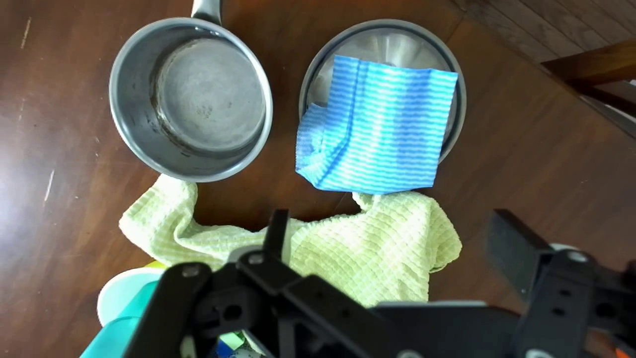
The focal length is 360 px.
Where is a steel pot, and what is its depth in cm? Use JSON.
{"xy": [208, 94], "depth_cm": 41.8}
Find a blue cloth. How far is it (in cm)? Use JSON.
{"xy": [390, 129], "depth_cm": 37.5}
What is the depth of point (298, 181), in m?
0.457
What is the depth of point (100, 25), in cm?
40.0
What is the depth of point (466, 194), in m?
0.460
